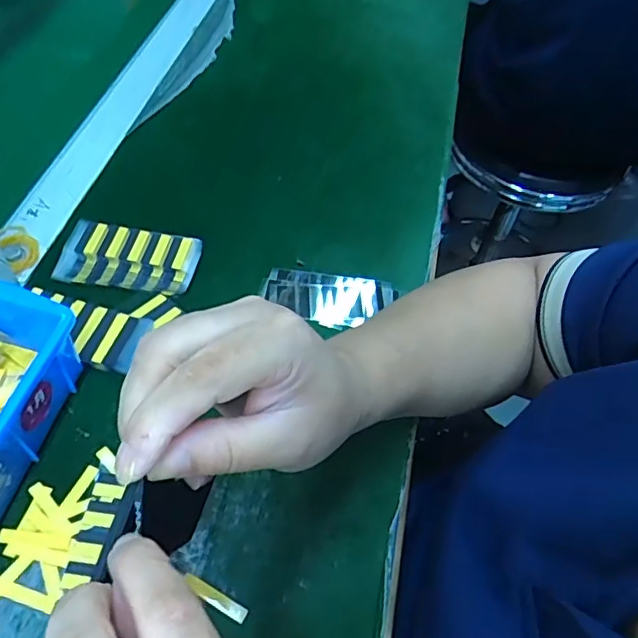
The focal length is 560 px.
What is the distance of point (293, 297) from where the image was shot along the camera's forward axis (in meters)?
0.427

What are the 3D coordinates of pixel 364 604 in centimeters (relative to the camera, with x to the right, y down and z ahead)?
(2.5, 15.7, 30.8)

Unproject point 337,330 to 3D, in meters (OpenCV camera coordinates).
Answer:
(0.014, 0.009, 0.417)

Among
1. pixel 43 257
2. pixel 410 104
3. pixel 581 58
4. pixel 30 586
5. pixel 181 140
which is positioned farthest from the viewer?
pixel 581 58

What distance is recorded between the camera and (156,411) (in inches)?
7.15

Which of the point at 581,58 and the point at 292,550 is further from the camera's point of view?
the point at 581,58

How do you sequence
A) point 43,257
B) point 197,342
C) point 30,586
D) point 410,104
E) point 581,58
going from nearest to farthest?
point 197,342 → point 30,586 → point 43,257 → point 410,104 → point 581,58

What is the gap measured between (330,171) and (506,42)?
44.8cm

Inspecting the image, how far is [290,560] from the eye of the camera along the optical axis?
319 mm

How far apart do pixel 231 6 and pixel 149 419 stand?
0.635m

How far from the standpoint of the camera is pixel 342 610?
30.6 cm

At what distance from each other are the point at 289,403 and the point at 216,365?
4.0 centimetres

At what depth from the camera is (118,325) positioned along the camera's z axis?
1.294 ft

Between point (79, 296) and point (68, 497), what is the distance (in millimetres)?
144

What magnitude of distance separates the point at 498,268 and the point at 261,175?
236 millimetres

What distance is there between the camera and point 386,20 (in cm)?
69.3

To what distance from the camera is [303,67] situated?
604 millimetres

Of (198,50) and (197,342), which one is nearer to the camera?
(197,342)

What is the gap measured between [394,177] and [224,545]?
370 mm

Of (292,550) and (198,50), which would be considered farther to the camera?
(198,50)

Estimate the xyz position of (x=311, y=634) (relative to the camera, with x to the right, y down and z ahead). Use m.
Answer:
(-0.004, 0.168, 0.298)

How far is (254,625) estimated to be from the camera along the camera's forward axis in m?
0.299

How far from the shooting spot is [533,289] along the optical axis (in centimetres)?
36.6
